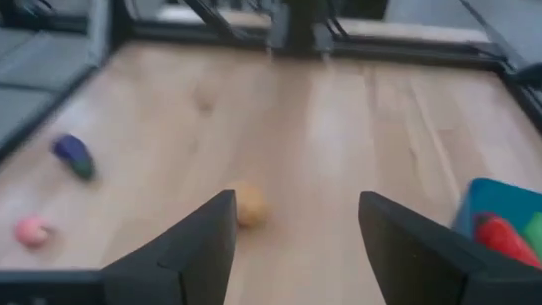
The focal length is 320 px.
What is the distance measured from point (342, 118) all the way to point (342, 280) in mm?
256

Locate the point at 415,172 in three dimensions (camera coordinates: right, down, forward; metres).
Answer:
(0.183, 0.026, 0.411)

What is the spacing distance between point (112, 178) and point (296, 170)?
0.745 ft

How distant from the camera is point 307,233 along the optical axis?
1.116 feet

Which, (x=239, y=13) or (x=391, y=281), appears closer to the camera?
(x=391, y=281)

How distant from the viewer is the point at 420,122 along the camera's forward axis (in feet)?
1.603

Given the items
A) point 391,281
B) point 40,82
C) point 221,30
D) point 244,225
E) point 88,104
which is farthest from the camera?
point 40,82

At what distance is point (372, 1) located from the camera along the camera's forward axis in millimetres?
2308

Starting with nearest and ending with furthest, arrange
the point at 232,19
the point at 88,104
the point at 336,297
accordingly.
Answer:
the point at 336,297, the point at 88,104, the point at 232,19

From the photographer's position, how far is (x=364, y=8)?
2.334 m

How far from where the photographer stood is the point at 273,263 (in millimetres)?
314

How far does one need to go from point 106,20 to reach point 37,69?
2.082 m

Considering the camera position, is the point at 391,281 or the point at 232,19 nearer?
the point at 391,281

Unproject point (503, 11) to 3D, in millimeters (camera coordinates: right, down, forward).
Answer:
(2254, -1369, 3171)

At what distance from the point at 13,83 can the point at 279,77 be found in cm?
225.1

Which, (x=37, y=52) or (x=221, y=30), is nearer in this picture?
(x=221, y=30)

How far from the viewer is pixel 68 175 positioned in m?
0.387

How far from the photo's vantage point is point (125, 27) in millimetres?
642

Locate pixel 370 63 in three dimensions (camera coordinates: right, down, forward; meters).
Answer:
(0.190, -0.170, 0.619)

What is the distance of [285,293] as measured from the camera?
29.3 cm

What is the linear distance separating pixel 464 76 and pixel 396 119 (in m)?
0.212

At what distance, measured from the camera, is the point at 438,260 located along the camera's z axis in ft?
0.212

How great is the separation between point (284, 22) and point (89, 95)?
36.9cm
